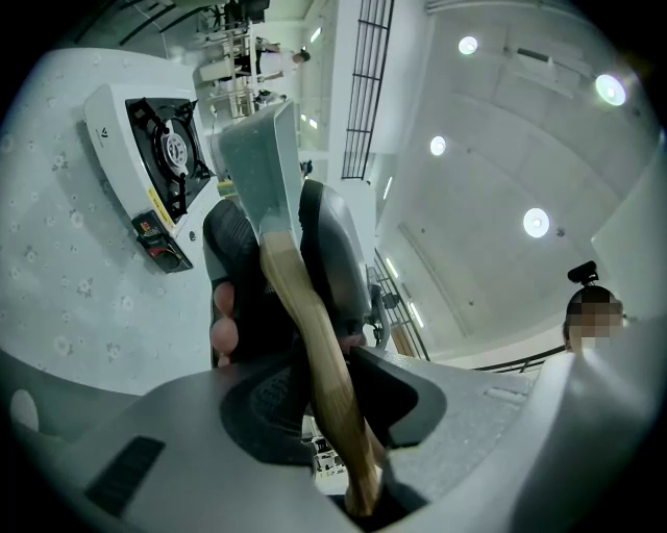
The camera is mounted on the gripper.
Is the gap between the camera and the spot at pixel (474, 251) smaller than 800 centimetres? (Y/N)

Y.

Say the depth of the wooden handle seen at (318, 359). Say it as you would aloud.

Eight centimetres.

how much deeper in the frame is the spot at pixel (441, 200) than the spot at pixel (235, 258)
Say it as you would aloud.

Three hundred ninety-two centimetres.

